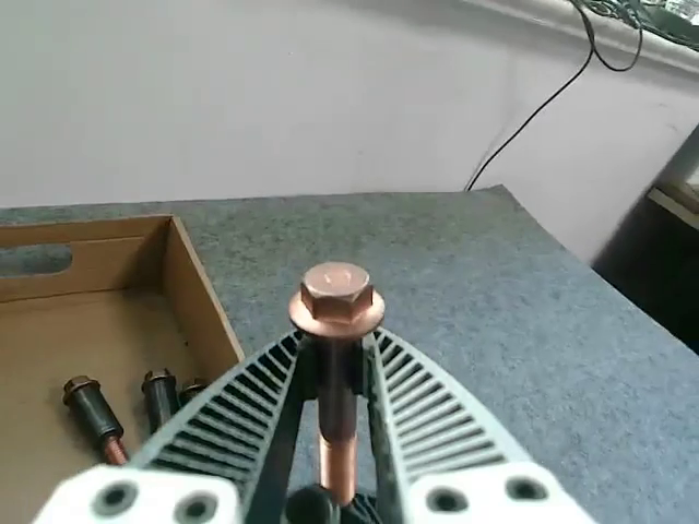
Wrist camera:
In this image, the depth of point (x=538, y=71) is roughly 61.3 cm.
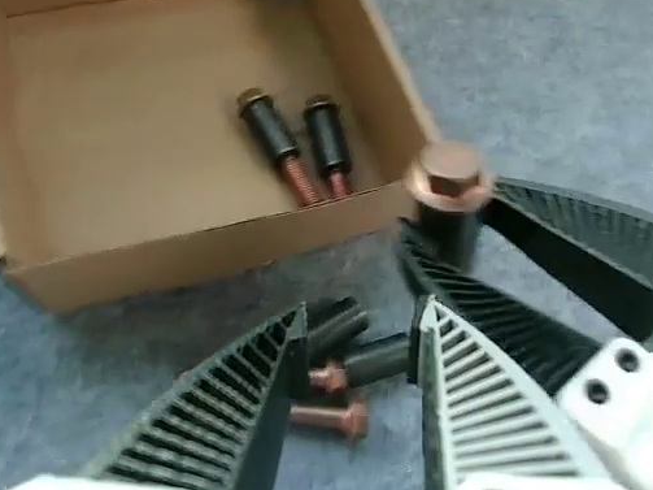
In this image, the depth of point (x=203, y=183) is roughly 30.0 cm.
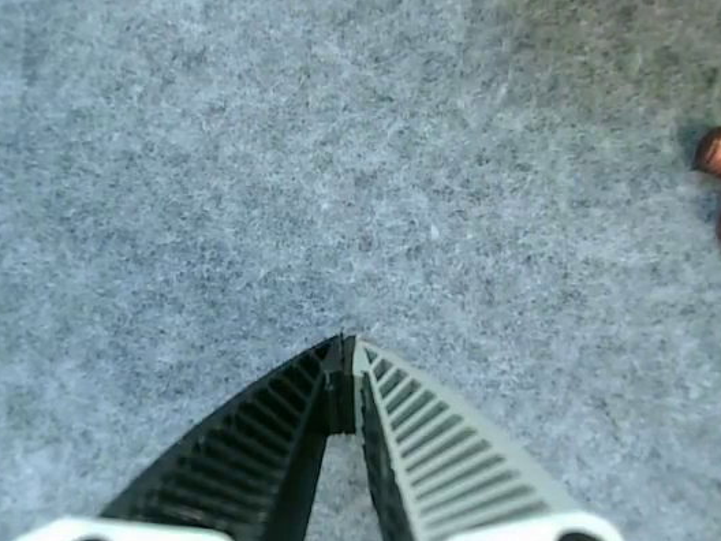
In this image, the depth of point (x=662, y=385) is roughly 12.6 cm.
